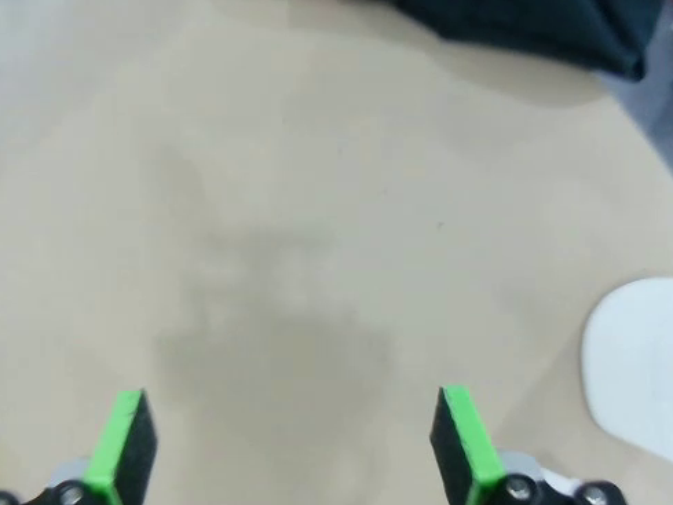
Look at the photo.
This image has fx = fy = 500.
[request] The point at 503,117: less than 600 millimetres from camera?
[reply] yes
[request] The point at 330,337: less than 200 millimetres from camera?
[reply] no
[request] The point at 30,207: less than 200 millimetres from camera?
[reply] no
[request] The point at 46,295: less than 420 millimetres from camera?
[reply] yes
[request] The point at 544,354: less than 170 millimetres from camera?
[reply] no
